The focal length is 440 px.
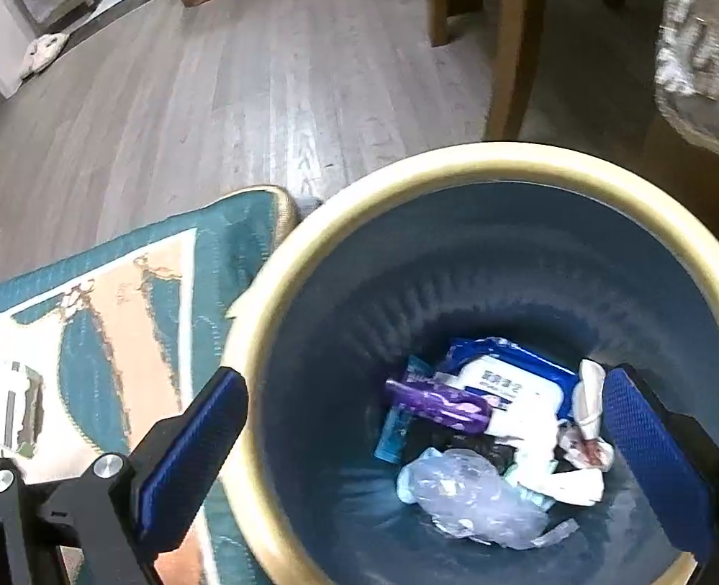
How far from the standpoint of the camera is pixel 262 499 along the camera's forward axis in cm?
18.1

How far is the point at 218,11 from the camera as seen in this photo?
38.49 inches

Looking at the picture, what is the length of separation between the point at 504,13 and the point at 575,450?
399 mm

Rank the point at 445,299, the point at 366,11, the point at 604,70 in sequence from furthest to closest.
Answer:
1. the point at 366,11
2. the point at 604,70
3. the point at 445,299

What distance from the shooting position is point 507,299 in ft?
1.10

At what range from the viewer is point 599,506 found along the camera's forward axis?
0.27 metres

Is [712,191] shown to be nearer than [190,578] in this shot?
Yes

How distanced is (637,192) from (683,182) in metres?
0.04

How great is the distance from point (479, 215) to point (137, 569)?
24.1 cm

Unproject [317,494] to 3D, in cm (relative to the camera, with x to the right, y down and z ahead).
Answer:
(-2.8, 12.0, 24.5)

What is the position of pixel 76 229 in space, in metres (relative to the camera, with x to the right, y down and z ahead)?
(-0.556, -0.105, 0.729)

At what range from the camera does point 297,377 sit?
24.5 centimetres

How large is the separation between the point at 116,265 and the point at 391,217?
21.9cm

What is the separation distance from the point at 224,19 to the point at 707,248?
3.768 feet

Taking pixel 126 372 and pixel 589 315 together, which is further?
pixel 589 315

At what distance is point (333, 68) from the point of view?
2.326ft

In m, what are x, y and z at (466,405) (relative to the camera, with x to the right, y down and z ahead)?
(0.083, 0.092, 0.339)

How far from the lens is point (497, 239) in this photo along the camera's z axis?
0.27m

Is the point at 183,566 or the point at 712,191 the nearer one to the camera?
the point at 712,191

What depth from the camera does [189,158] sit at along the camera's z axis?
71.0cm

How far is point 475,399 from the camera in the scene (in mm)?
343

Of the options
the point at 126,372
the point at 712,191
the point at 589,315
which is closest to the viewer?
the point at 712,191

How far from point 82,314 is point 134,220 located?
438 millimetres
